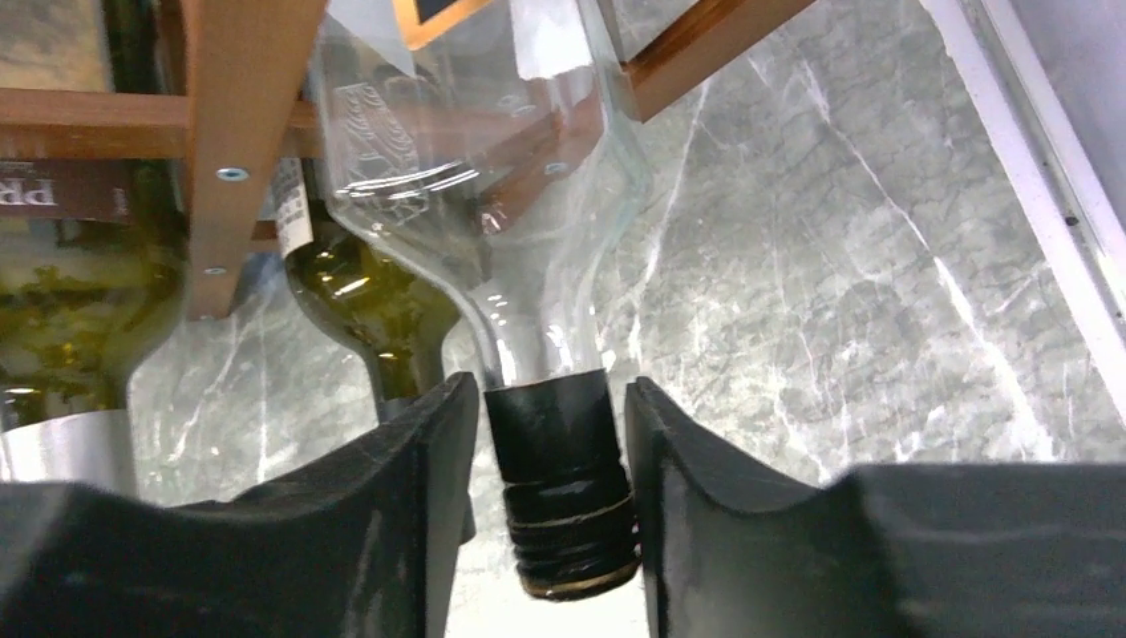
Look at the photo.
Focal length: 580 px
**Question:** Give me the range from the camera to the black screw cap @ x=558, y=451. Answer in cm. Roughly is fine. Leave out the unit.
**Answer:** 12

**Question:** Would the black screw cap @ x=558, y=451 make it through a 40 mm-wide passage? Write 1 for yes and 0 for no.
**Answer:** 1

